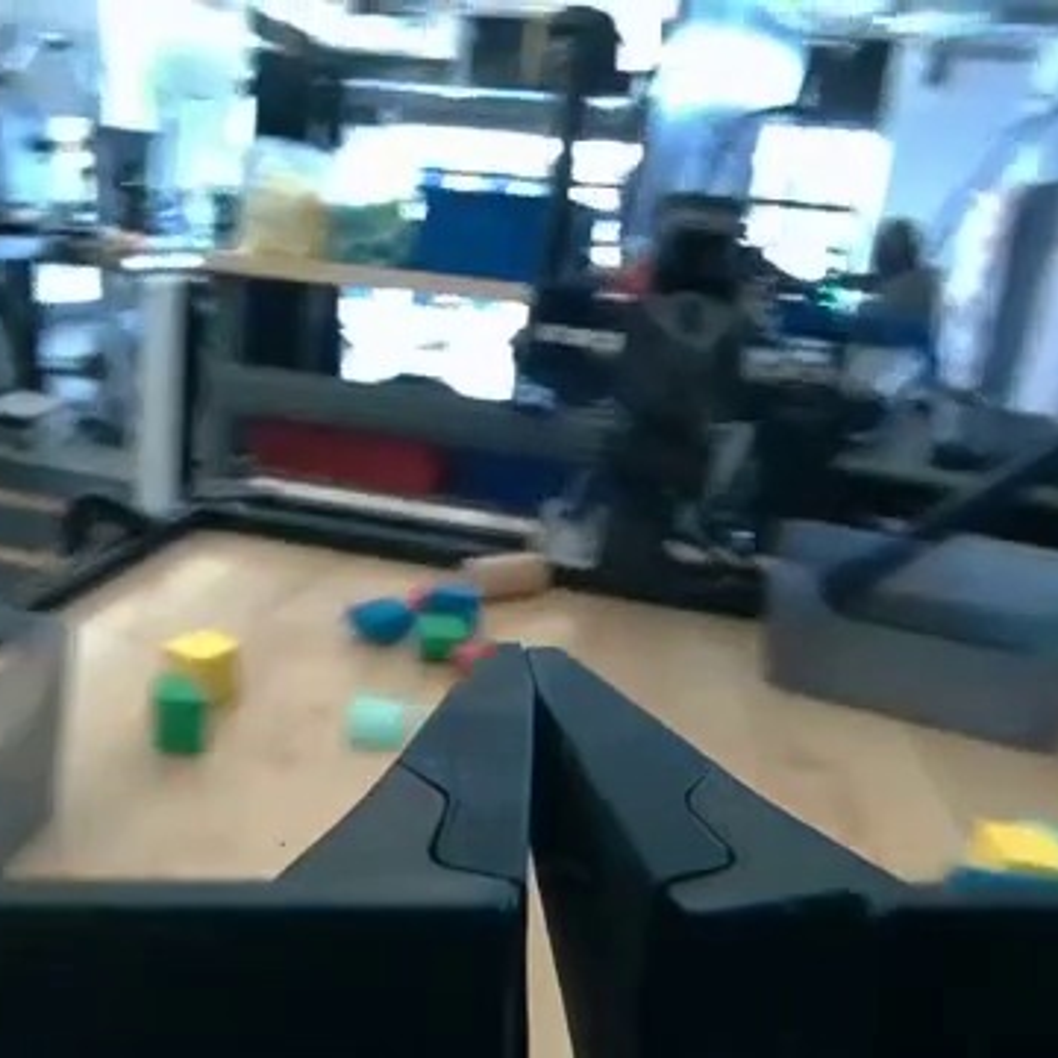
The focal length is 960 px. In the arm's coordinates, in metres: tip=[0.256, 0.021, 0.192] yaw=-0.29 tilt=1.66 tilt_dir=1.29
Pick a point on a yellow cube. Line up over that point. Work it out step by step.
Yellow cube: at (201, 656)
Spot straight below the gripper: below the image
Error right in the image ≈ -0.120 m
Error up in the image ≈ 0.373 m
Image right, in the arm's axes = (cos(yaw), sin(yaw)) = (cos(-0.29), sin(-0.29)) = (0.958, -0.286)
Image up, in the arm's axes = (-sin(yaw), cos(yaw)) = (0.286, 0.958)
Move = error right × image right + error up × image up = -0.120 × (0.958, -0.286) + 0.373 × (0.286, 0.958) = (-0.008, 0.392) m
New position = tip + move = (0.256, 0.021) + (-0.008, 0.392) = (0.248, 0.413) m
Length of the move = √((-0.008)² + 0.392²) = 0.392 m
Already lined up (within 0.02 m)? 0.392 ≥ 0.02, so no
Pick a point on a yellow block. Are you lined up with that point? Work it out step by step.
Yellow block: at (1009, 847)
Spot straight below the gripper: below the image
Error right in the image ≈ 0.270 m
Error up in the image ≈ 0.279 m
Image right, in the arm's axes = (cos(yaw), sin(yaw)) = (cos(-0.29), sin(-0.29)) = (0.958, -0.286)
Image up, in the arm's axes = (-sin(yaw), cos(yaw)) = (0.286, 0.958)
Move = error right × image right + error up × image up = 0.270 × (0.958, -0.286) + 0.279 × (0.286, 0.958) = (0.338, 0.190) m
New position = tip + move = (0.256, 0.021) + (0.338, 0.190) = (0.594, 0.211) m
Length of the move = √(0.338² + 0.190²) = 0.388 m
Lined up (within 0.02 m)? 0.388 ≥ 0.02, so no
